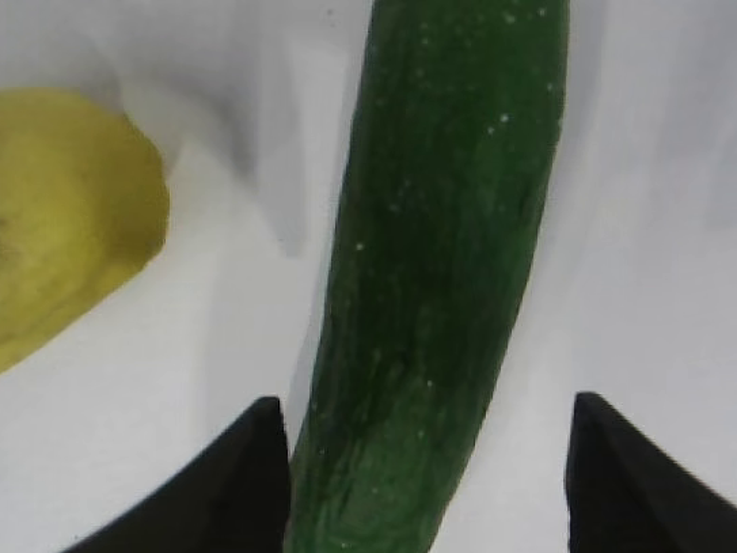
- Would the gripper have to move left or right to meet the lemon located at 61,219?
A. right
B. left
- B.
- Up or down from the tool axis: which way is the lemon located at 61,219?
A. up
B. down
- A.
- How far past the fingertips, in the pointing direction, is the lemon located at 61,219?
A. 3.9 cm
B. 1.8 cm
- B.
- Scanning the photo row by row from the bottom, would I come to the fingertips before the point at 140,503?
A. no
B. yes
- A.
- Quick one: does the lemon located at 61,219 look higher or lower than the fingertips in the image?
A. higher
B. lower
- A.
